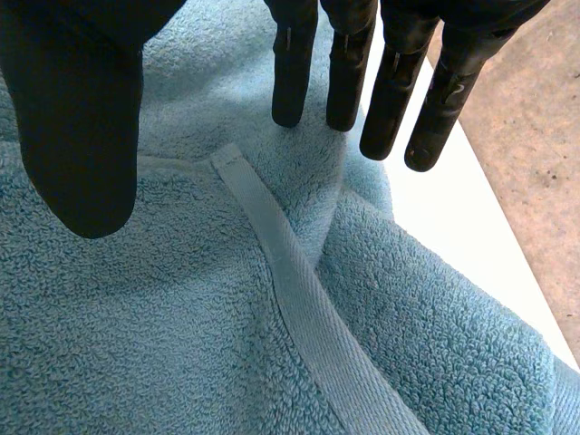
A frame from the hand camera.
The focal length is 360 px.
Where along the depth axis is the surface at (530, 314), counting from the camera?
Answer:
About 0.465 meters.
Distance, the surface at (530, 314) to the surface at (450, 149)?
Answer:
About 0.244 meters.
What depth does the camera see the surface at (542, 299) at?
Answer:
About 0.506 meters.
